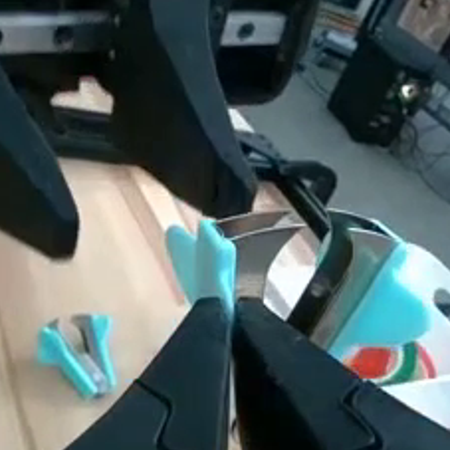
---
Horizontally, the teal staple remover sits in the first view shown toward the left.
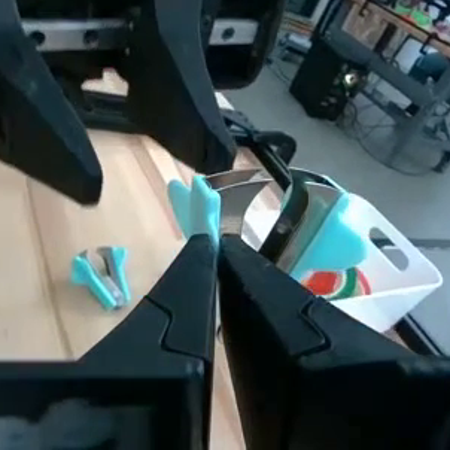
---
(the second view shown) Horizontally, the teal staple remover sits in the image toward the left.
